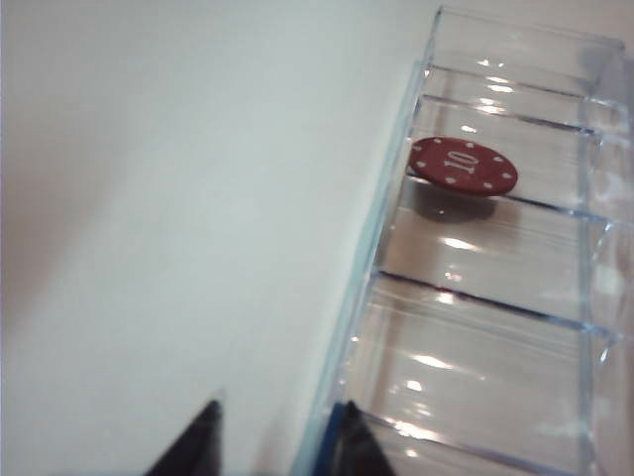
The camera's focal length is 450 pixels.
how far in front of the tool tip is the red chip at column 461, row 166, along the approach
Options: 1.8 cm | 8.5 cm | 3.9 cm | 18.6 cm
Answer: 8.5 cm
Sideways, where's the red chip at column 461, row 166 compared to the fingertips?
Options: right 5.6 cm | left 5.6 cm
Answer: right 5.6 cm
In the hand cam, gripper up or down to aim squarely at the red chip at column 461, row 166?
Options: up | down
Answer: up
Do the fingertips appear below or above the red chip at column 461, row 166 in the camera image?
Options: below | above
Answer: below
